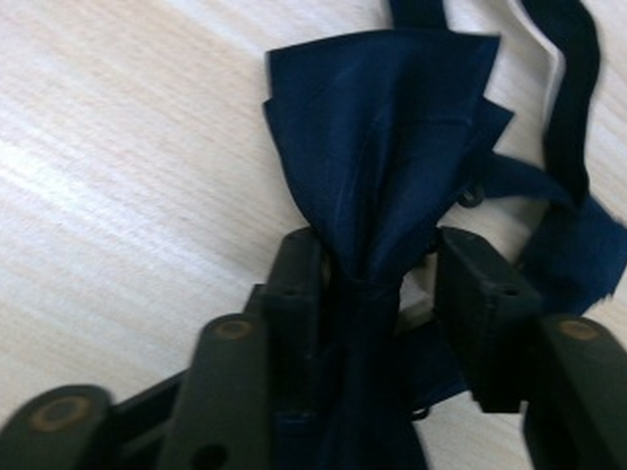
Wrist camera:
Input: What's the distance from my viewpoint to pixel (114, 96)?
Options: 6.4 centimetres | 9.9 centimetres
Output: 9.9 centimetres
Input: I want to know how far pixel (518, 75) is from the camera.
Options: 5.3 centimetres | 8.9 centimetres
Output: 8.9 centimetres
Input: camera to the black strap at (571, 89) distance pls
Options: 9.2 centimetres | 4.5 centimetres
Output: 9.2 centimetres
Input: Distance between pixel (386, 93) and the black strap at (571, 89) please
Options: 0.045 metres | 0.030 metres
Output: 0.045 metres
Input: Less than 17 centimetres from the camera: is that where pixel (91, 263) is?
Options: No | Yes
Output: Yes
